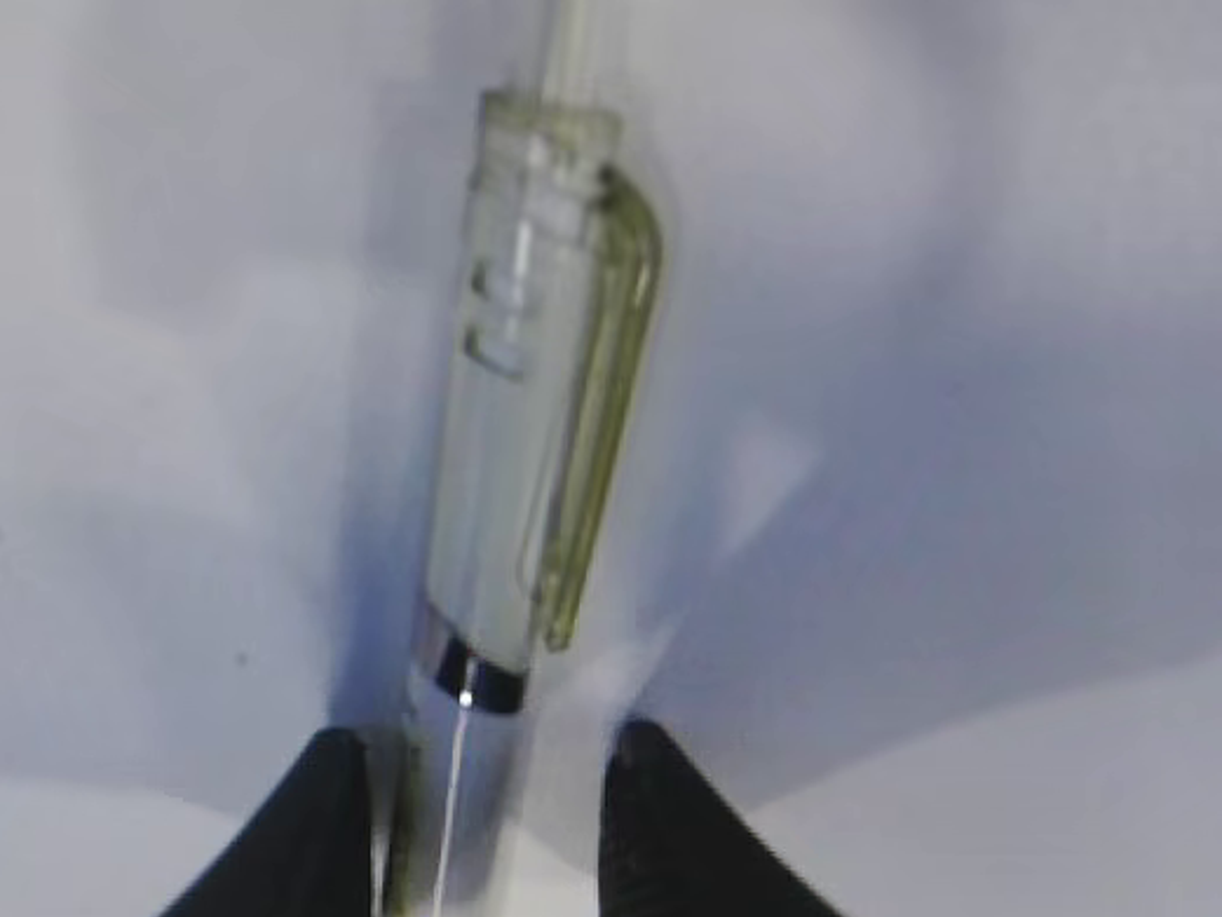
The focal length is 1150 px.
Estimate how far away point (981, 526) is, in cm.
10.3
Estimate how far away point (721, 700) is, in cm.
11.5
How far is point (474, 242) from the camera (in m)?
0.089
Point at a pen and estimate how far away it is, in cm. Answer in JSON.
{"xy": [561, 233], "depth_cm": 8.6}
